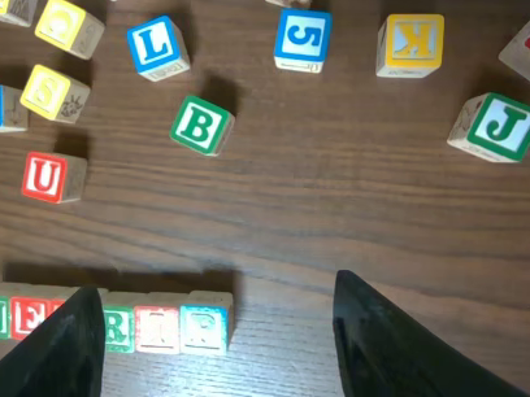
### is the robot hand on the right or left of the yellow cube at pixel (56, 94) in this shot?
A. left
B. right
B

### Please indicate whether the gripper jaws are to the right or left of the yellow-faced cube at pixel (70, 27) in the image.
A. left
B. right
B

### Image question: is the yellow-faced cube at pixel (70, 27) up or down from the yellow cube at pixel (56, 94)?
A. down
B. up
B

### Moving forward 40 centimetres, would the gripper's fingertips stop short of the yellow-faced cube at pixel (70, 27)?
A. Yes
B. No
B

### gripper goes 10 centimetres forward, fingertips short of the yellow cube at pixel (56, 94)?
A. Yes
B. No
A

